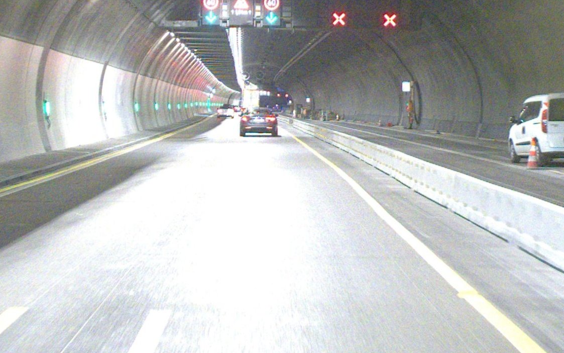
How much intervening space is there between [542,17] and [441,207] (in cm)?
3508

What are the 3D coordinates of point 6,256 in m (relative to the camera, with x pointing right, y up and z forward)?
(-2.76, -0.79, 17.23)

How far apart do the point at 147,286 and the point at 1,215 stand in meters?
8.80

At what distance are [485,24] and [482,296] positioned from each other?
200 ft

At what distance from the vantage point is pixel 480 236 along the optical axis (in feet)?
65.5

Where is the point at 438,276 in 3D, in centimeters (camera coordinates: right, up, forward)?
(141, -89, 1545)

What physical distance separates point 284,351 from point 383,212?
13.8 meters

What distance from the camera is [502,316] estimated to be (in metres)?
12.6

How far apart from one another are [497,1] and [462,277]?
168 feet

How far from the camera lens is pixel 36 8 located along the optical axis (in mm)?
42028

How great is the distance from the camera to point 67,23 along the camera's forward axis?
1919 inches

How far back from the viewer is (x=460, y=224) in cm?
2205

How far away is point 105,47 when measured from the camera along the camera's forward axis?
202 ft

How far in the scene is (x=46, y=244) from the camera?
18.8 m

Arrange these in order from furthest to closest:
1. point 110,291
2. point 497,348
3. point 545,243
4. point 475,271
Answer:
point 545,243 → point 475,271 → point 110,291 → point 497,348

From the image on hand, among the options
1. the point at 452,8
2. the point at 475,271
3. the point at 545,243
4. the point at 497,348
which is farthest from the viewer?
the point at 452,8

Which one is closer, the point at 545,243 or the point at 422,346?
the point at 422,346

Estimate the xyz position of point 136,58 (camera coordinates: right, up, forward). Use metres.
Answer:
(-6.42, 5.20, 75.91)

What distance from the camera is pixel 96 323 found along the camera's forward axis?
39.5 ft

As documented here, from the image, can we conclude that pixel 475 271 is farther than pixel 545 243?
No

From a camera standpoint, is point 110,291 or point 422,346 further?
point 110,291

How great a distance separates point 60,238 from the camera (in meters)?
19.6

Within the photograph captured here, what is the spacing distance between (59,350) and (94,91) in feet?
167
